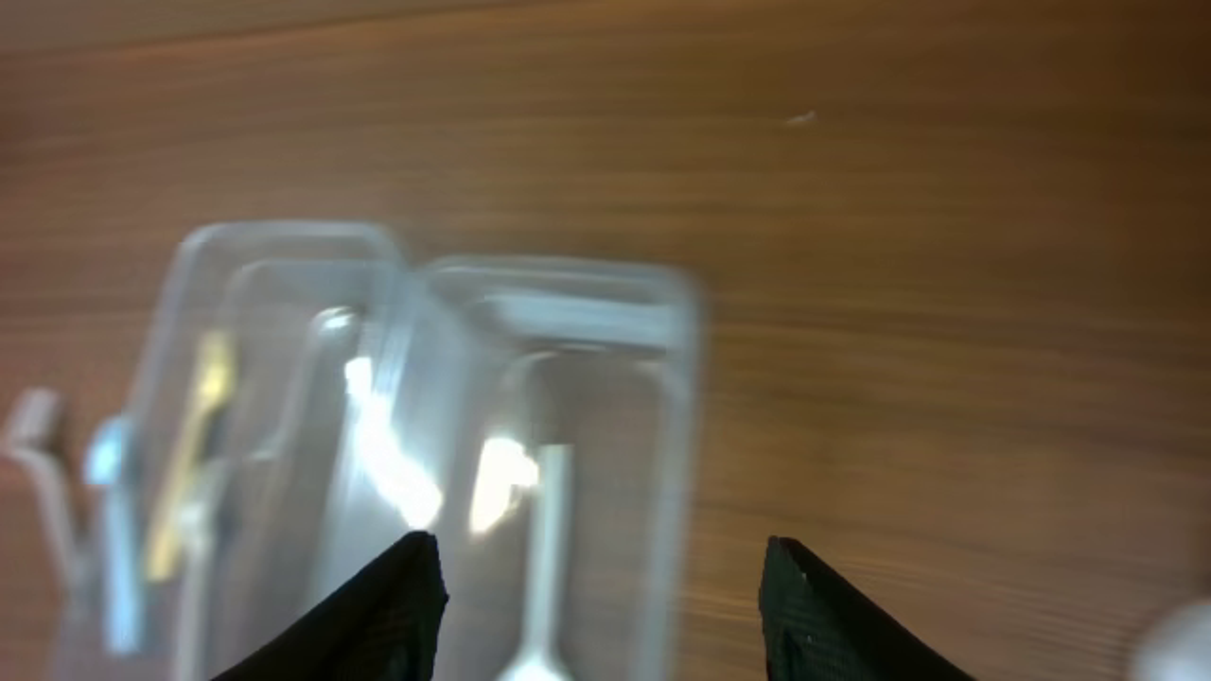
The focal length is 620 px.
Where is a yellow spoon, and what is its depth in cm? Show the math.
Location: (216, 352)
Opposite edges: (158, 581), (225, 332)
Span in the image = √((225 − 158)² + (581 − 332)²) = 258 px
Actual span ≈ 16.0 cm
Distance from the camera = focal length × actual span / span in the image = 620 × 16.0 / 258 = 38.4 cm
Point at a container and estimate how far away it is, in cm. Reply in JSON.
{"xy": [430, 367], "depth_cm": 37.1}
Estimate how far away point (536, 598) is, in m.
0.32
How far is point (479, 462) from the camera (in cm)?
34.8
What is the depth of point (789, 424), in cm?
31.6
